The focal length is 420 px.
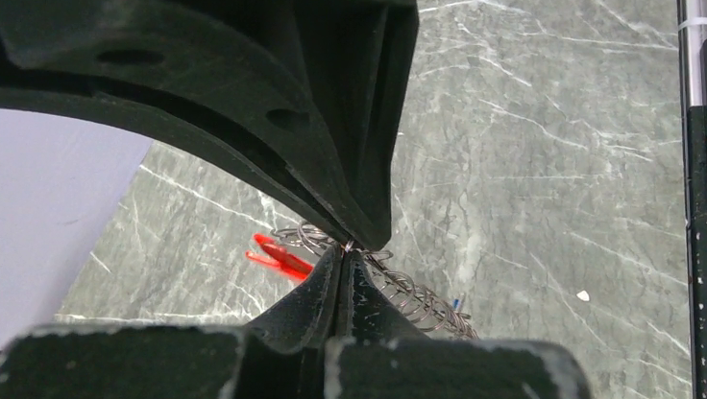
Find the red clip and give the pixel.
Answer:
[280, 256]

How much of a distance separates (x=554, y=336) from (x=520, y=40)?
0.353 meters

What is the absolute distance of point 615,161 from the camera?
38.7 centimetres

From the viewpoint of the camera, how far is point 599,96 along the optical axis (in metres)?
0.427

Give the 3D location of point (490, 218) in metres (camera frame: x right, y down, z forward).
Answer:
(0.135, 0.019, 0.405)

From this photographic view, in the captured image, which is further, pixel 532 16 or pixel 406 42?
pixel 532 16

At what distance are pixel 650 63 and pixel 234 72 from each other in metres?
0.503

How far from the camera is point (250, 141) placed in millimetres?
95

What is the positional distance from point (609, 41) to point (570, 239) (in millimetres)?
248

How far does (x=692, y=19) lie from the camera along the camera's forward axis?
429 mm

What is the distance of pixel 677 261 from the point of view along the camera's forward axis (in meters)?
0.327

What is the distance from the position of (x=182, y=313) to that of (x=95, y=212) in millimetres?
246

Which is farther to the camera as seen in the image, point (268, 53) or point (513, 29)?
point (513, 29)

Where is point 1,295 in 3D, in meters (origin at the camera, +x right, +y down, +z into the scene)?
(-0.441, 0.121, 0.521)

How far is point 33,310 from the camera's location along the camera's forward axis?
555 mm

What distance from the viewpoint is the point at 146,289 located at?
0.529m

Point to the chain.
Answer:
[422, 304]

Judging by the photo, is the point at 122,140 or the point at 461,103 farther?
the point at 122,140

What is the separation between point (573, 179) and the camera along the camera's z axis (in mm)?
393
